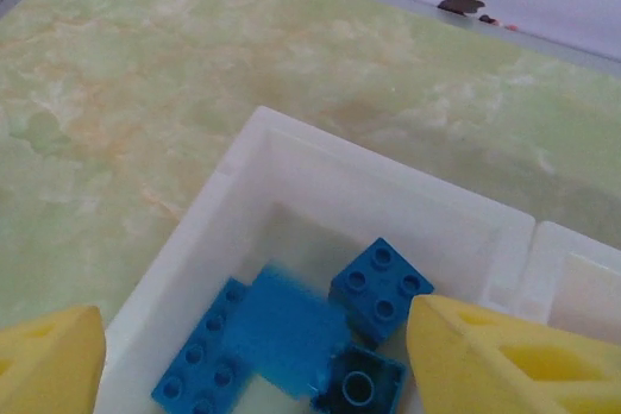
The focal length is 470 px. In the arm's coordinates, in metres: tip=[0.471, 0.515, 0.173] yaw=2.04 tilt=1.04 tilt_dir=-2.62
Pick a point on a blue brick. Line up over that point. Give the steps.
Blue brick: at (199, 390)
Where the gripper would land: (285, 399)
Offset right in the image: about -0.037 m
Offset up in the image: about 0.003 m
Image right, in the arm's axes = (cos(yaw), sin(yaw)) = (cos(2.04), sin(2.04)) = (-0.452, 0.892)
Image up, in the arm's axes = (-sin(yaw), cos(yaw)) = (-0.892, -0.452)
Move = offset right * image right + offset up * image up = -0.037 * (-0.452, 0.892) + 0.003 * (-0.892, -0.452) = (0.014, -0.034) m
Goal = tip + move = (0.471, 0.515) + (0.014, -0.034) = (0.485, 0.481) m
Length of the move = sqrt(0.014^2 + (-0.034)^2) = 0.037 m
Lined up already (within 0.02 m)? 0.037 >= 0.02, so no
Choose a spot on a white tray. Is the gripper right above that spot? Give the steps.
White tray: at (296, 196)
Where the gripper would land: (285, 399)
Offset right in the image: about 0.013 m
Offset up in the image: about 0.094 m
Image right, in the arm's axes = (cos(yaw), sin(yaw)) = (cos(2.04), sin(2.04)) = (-0.452, 0.892)
Image up, in the arm's axes = (-sin(yaw), cos(yaw)) = (-0.892, -0.452)
Move = offset right * image right + offset up * image up = 0.013 * (-0.452, 0.892) + 0.094 * (-0.892, -0.452) = (-0.090, -0.031) m
Goal = tip + move = (0.471, 0.515) + (-0.090, -0.031) = (0.381, 0.484) m
Length of the move = sqrt((-0.090)^2 + (-0.031)^2) = 0.095 m
Lined up (within 0.02 m)? 0.095 >= 0.02, so no
